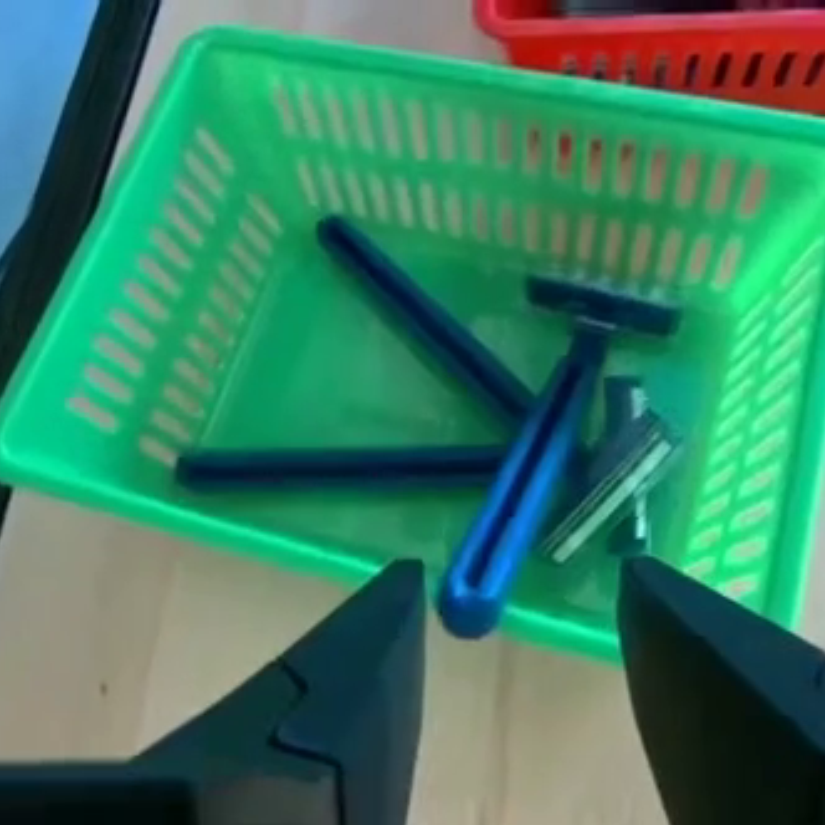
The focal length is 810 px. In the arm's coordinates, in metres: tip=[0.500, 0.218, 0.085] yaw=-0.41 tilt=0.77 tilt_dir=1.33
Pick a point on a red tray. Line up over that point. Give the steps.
Red tray: at (741, 45)
Where the gripper would land: (548, 616)
Offset right in the image ≈ 0.047 m
Offset up in the image ≈ 0.120 m
Image right, in the arm's axes = (cos(yaw), sin(yaw)) = (cos(-0.41), sin(-0.41)) = (0.917, -0.399)
Image up, in the arm's axes = (-sin(yaw), cos(yaw)) = (0.399, 0.917)
Move = offset right × image right + offset up × image up = 0.047 × (0.917, -0.399) + 0.120 × (0.399, 0.917) = (0.091, 0.091) m
Goal = tip + move = (0.500, 0.218) + (0.091, 0.091) = (0.591, 0.309) m
Distance to move = √(0.091² + 0.091²) = 0.129 m
Lined up already (within 0.02 m)? 0.129 ≥ 0.02, so no
